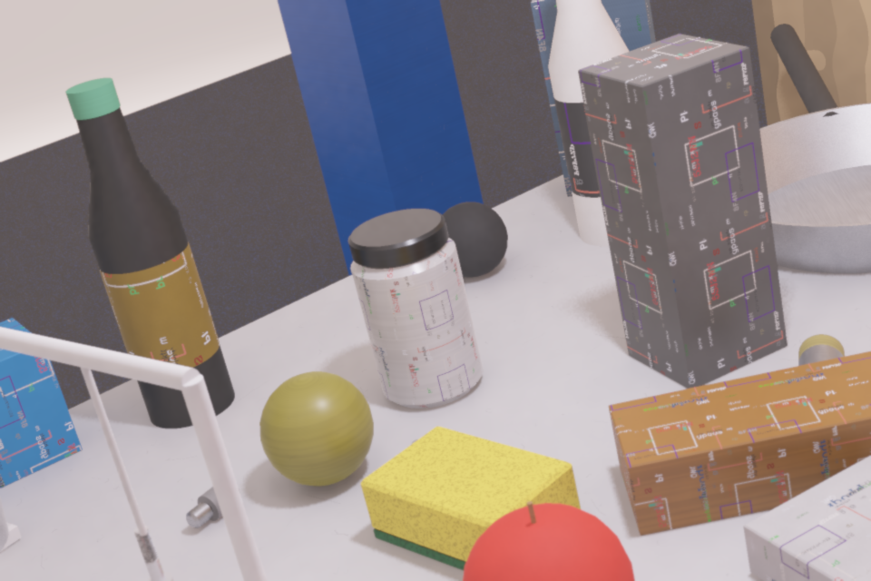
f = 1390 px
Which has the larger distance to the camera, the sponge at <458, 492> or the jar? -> the jar
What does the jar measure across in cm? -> 6.5 cm
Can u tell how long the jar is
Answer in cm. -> 12.4 cm
